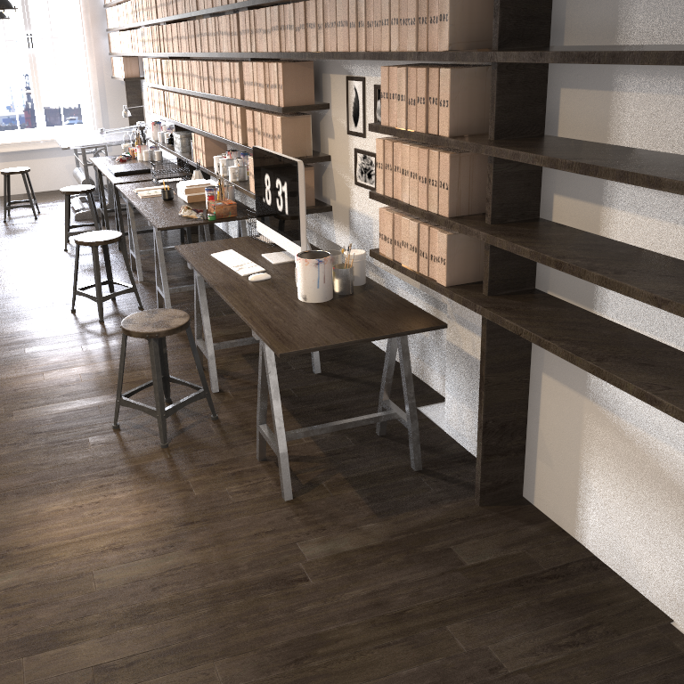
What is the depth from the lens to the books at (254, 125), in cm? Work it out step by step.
Opposite edges: (252, 110), (255, 145)
Real size across the view ≈ 21.6 cm
Size in the image = √((255 − 252)² + (145 − 110)²) = 35 px
Focal length ≈ 790 px
Distance from the camera = focal length × real size / size in the image = 790 × 21.6 / 35 = 487.5 cm
